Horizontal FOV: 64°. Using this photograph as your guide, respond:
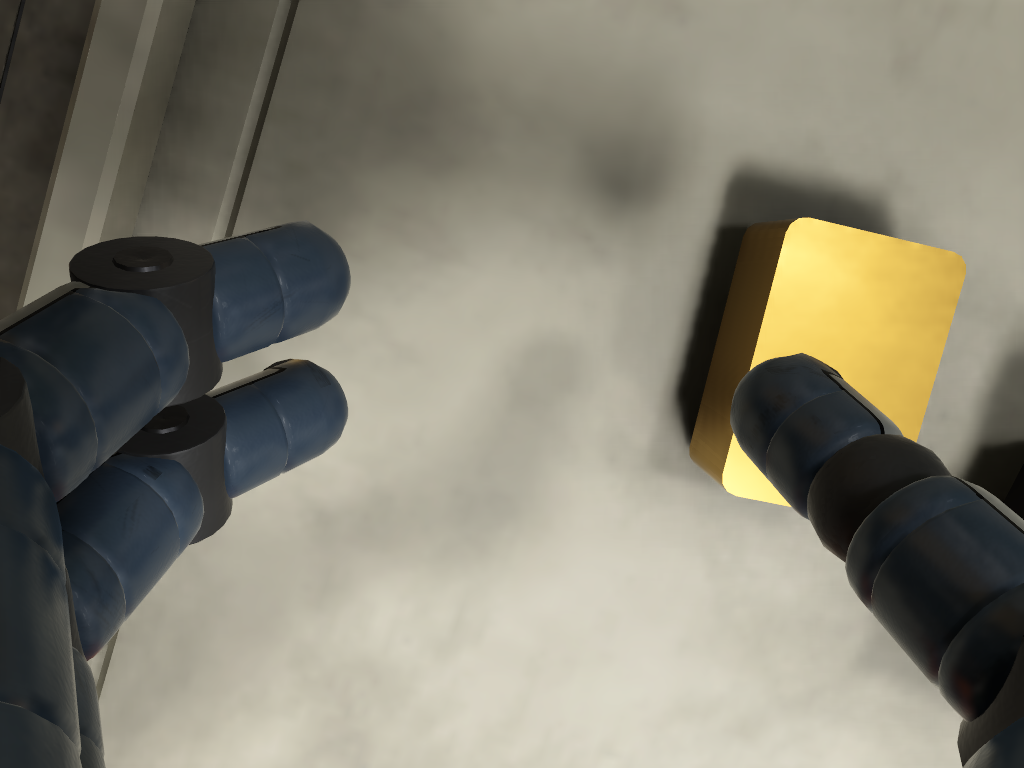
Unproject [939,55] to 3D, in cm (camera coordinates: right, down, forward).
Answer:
(9.9, -7.6, 18.9)

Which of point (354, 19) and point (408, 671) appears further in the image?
point (408, 671)

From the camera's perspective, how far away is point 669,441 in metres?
0.199

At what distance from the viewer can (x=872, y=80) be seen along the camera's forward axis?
189 mm

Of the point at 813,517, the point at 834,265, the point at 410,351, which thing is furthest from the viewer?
the point at 410,351

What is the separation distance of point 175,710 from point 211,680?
0.012 meters

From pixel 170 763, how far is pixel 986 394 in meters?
0.222

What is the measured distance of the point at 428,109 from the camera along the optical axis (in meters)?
0.183

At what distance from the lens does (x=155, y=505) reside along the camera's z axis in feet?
0.327

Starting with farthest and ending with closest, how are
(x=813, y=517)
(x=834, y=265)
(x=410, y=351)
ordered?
(x=410, y=351) → (x=834, y=265) → (x=813, y=517)

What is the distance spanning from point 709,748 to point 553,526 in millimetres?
73

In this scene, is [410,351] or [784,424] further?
[410,351]

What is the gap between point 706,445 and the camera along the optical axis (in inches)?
7.41

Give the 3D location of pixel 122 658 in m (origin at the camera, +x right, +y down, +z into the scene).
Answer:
(-0.094, 0.066, 0.198)

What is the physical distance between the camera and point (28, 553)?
6.0 centimetres

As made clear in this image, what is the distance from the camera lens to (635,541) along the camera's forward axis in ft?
0.664

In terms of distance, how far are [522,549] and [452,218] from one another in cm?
8.1

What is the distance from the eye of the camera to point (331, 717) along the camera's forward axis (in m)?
0.204

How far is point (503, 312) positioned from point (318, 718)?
0.111m

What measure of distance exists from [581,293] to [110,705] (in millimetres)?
151

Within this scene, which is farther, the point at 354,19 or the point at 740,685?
the point at 740,685

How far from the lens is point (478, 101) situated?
184mm

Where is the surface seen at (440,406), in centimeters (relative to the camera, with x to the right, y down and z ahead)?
(-1.7, 0.5, 19.4)
